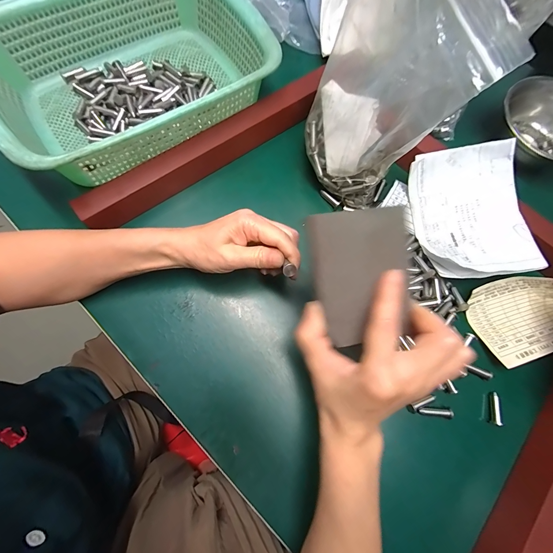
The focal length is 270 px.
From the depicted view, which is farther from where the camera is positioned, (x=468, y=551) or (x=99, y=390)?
(x=99, y=390)

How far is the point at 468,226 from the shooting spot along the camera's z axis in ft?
1.009

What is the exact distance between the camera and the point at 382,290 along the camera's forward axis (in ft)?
0.612

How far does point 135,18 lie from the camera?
1.154 feet

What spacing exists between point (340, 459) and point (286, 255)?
16.4 centimetres

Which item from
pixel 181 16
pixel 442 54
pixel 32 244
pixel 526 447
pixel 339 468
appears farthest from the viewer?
pixel 181 16

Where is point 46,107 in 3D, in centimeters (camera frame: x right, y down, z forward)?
(-28.0, -20.5, 33.2)

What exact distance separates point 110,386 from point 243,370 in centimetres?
25.7

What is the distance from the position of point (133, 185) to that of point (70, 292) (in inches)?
4.78

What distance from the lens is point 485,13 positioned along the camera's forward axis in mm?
153

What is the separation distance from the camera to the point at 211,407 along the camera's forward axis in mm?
261

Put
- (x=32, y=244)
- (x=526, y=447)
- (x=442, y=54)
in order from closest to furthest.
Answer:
(x=442, y=54) → (x=32, y=244) → (x=526, y=447)

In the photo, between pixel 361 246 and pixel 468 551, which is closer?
pixel 361 246

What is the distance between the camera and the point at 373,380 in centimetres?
17.6

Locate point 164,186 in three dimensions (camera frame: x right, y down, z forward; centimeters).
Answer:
(-12.4, -10.0, 30.3)

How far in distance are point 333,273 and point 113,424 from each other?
0.348m

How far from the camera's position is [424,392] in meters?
0.191

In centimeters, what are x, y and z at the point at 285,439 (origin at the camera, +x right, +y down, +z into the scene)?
(0.8, 15.6, 26.2)

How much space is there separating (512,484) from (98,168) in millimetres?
502

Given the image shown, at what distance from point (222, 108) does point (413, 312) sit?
11.46 inches

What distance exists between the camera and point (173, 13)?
36.7 cm

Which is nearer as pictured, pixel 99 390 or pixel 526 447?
pixel 526 447

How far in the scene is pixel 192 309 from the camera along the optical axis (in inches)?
11.32
